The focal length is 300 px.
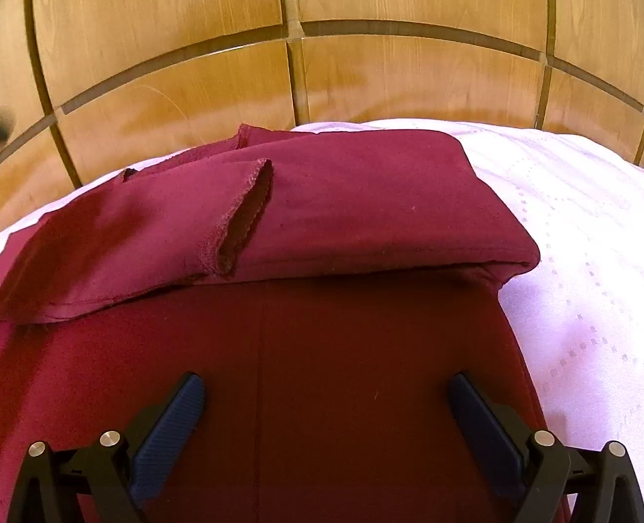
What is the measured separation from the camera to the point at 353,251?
4.78 inches

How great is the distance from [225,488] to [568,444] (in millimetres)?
128

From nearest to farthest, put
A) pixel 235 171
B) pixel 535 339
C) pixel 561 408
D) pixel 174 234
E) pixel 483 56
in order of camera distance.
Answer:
pixel 561 408
pixel 535 339
pixel 174 234
pixel 235 171
pixel 483 56

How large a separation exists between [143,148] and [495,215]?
0.448 m

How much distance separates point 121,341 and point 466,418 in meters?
0.146

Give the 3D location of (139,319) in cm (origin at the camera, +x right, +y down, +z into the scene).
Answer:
(-8.7, 2.5, 12.3)

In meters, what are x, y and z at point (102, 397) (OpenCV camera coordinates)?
(-0.096, 0.056, 0.095)

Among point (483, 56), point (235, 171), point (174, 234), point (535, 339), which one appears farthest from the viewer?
point (483, 56)

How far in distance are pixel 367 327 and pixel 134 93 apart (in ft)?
1.414

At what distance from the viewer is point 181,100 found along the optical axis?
13.17 inches

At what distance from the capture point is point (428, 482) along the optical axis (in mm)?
67

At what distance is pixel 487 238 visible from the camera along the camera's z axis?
0.390 feet

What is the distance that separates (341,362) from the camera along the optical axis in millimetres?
103

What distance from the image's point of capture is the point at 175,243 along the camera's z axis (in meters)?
0.135

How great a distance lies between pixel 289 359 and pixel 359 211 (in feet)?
0.242

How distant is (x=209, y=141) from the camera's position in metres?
0.383

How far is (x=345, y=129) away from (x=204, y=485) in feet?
1.033

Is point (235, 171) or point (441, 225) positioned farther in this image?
point (235, 171)

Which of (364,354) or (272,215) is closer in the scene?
(364,354)

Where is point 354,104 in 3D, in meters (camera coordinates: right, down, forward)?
(0.042, -0.213, 0.367)

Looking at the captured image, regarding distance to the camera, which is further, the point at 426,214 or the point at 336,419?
the point at 426,214

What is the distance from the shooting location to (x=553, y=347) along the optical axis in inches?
4.13

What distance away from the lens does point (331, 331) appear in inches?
4.43
